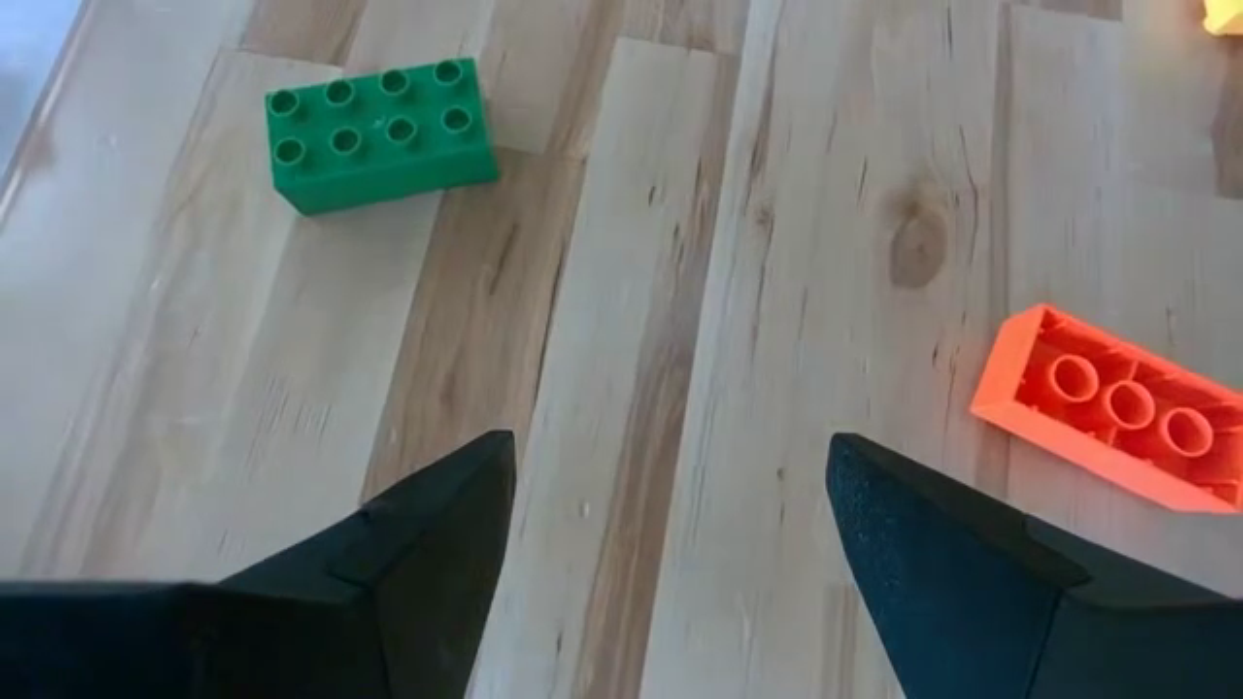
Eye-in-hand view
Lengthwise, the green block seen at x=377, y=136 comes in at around 0.06 meters.
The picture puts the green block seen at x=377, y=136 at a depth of 0.18 meters.
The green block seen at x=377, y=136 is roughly 0.04 meters across.
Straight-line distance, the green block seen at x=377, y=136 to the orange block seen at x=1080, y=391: 0.21 meters.
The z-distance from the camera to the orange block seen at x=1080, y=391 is 0.17 meters.
